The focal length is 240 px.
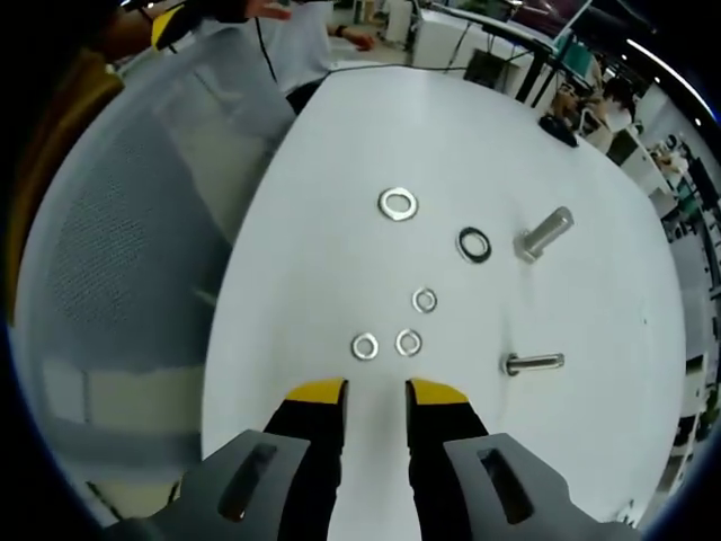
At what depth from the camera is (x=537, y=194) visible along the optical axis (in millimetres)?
229

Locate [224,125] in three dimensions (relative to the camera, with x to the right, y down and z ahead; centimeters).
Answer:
(-15.0, -15.7, 18.1)

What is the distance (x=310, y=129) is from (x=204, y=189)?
14.2 centimetres

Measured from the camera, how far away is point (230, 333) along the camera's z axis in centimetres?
15.6

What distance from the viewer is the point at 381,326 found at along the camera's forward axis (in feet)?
0.54

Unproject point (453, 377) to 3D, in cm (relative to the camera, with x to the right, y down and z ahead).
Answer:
(6.2, 7.3, 15.5)

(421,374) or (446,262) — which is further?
(446,262)

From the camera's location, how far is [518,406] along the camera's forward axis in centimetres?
14.6

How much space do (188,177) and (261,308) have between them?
0.465ft

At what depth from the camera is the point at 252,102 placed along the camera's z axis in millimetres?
199

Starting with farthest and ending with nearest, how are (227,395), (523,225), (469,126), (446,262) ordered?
1. (469,126)
2. (523,225)
3. (446,262)
4. (227,395)

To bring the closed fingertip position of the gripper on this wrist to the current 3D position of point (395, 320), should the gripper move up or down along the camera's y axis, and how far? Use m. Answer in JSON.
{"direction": "up", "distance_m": 0.030}

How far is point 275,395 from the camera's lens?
0.14 meters

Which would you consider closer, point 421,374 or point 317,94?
point 421,374

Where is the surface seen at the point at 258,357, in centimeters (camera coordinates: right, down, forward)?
(-7.8, 5.9, 15.2)

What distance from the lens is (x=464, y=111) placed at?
282 millimetres

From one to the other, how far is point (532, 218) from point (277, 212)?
0.856ft

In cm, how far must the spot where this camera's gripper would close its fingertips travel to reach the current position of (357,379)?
2.9

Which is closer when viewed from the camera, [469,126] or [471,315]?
[471,315]

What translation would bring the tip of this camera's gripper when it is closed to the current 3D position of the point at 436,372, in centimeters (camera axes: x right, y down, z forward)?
(4.5, 0.7, 3.0)

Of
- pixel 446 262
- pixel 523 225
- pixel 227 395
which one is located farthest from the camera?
pixel 523 225

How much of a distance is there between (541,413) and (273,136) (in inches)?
16.15

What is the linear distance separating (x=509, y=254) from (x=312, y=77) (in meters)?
0.80

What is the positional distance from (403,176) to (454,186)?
52 mm

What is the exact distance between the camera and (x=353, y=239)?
0.618 feet

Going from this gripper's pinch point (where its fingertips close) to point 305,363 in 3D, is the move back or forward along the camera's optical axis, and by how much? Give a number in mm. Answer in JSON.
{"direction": "forward", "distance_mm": 28}

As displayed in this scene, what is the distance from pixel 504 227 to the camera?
204mm
